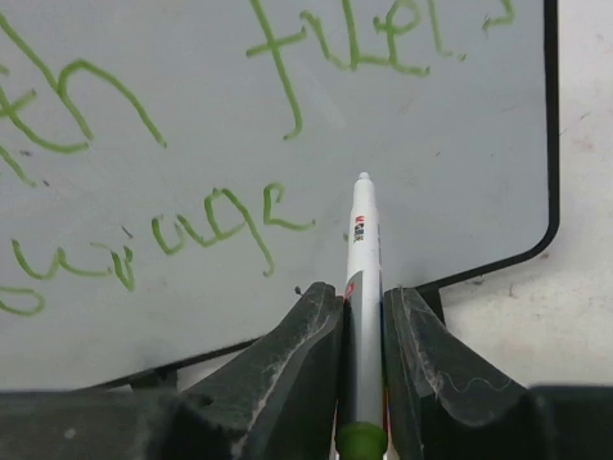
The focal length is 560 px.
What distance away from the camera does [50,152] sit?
9.05 inches

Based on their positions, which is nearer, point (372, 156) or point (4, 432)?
point (4, 432)

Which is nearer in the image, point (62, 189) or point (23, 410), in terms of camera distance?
point (23, 410)

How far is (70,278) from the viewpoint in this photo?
259 millimetres

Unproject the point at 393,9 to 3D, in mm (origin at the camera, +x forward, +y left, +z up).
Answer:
(211, -34, 85)

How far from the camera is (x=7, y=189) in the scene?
23.6cm

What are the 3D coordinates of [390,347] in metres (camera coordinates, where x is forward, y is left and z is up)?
(0.104, -0.016, -0.022)

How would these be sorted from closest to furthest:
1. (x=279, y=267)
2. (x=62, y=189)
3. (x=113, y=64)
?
(x=113, y=64)
(x=62, y=189)
(x=279, y=267)

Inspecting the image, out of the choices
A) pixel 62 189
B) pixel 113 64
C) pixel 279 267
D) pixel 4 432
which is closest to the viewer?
pixel 4 432

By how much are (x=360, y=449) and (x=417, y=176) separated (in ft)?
0.558

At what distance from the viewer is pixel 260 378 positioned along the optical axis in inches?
3.27

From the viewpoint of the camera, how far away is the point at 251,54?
0.216 meters

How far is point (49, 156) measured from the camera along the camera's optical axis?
23.1 centimetres

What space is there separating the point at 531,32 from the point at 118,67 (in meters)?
0.161

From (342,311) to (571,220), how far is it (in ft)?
0.760

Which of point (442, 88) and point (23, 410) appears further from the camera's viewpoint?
point (442, 88)

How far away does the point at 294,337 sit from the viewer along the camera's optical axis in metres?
0.102

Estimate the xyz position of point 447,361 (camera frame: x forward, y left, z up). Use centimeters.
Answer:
(8.7, -2.3, -2.1)

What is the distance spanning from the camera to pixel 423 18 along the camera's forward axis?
0.698ft

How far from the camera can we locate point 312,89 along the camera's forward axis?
0.224 metres

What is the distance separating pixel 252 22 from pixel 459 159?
0.343ft

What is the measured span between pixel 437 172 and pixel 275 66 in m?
0.084

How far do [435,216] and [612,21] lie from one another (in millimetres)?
259
